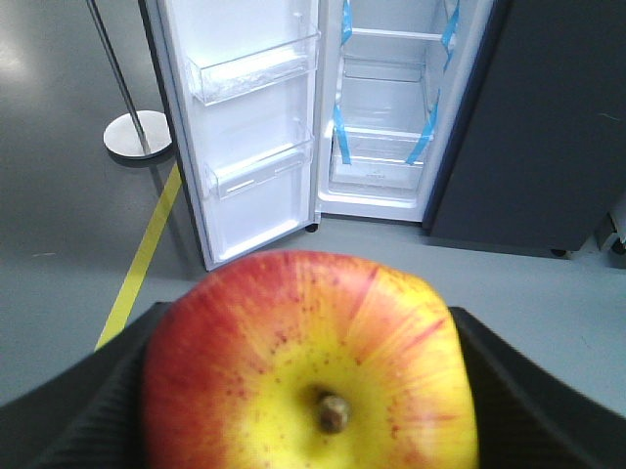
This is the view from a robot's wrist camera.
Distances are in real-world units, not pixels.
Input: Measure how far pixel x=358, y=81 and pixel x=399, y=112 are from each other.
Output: 0.18 m
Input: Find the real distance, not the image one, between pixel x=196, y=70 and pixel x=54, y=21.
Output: 2.09 m
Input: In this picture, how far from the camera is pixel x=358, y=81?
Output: 1.65 m
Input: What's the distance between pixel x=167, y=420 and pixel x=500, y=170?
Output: 1.36 m
